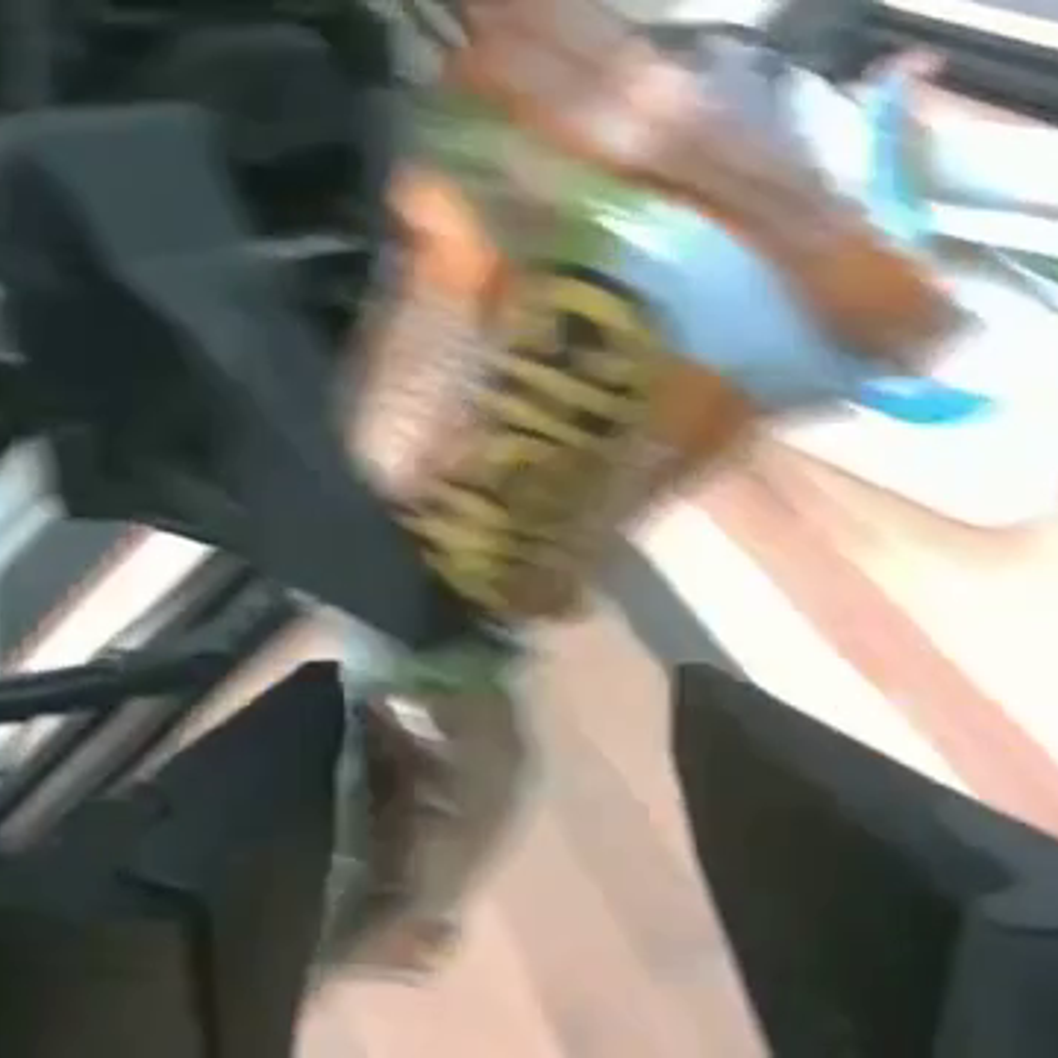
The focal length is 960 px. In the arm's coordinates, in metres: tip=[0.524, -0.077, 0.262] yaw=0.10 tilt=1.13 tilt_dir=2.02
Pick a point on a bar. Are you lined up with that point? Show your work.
Bar: at (580, 383)
Spot straight below the gripper: (510, 697)
Gap right in the image ≈ 0.025 m
Gap up in the image ≈ 0.013 m
Image right, in the arm's axes = (cos(yaw), sin(yaw)) = (cos(0.10), sin(0.10)) = (0.995, 0.100)
Image up, in the arm's axes = (-sin(yaw), cos(yaw)) = (-0.100, 0.995)
Move = gap right · image right + gap up · image up = 0.025 · (0.995, 0.100) + 0.013 · (-0.100, 0.995) = (0.024, 0.015) m
Target = tip + move = (0.524, -0.077) + (0.024, 0.015) = (0.548, -0.062) m
Distance to move = √(0.024² + 0.015²) = 0.028 m
Lined up (within 0.02 m)? 0.028 ≥ 0.02, so no
